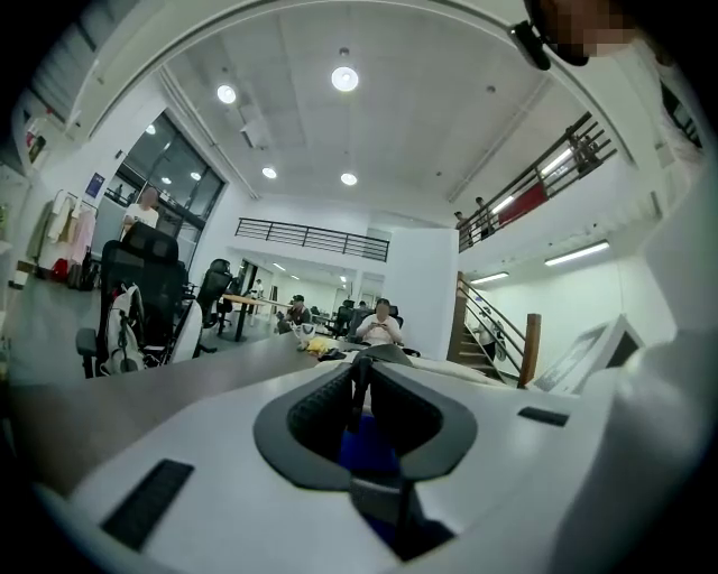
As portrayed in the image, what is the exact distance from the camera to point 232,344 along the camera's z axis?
2.320 metres

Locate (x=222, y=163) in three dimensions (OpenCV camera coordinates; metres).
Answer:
(-4.605, -3.987, 4.042)

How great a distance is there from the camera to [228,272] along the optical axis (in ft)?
5.760

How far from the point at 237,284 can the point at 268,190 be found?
488.2 centimetres

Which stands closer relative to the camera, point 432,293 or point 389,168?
point 432,293

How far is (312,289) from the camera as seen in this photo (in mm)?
8290

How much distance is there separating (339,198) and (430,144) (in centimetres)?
381.7

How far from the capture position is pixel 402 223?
21.771 ft

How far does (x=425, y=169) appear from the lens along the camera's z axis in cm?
495.5

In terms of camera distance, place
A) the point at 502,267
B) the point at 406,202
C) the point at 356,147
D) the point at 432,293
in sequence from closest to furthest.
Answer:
the point at 432,293 < the point at 502,267 < the point at 356,147 < the point at 406,202

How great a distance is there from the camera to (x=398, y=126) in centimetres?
364.6

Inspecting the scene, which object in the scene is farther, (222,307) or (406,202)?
(406,202)

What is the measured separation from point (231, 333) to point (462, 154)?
7.736 meters

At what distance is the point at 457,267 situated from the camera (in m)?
1.638

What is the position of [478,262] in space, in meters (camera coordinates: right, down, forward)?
(2.611, -0.400, 3.250)

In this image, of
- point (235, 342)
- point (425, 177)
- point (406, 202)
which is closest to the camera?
point (235, 342)

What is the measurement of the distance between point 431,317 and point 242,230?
7114 millimetres

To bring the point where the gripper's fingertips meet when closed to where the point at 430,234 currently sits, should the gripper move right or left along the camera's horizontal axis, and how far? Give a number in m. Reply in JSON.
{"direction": "right", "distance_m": 1.019}

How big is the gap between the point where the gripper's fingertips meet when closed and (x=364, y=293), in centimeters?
725.0

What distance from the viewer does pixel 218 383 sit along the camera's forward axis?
26.1 centimetres

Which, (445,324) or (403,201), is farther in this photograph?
(403,201)

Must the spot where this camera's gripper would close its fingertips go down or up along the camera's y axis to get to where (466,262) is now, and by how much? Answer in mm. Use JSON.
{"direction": "up", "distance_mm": 492}

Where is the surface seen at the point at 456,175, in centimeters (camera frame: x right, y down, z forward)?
(338.6, -371.4, 487.8)

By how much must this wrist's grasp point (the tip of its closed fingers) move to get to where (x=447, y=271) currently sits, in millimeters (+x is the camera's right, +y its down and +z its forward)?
(919, -151, 1559)

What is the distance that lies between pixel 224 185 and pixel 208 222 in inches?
60.38

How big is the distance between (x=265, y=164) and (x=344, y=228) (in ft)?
13.525

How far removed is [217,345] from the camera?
203.1 cm
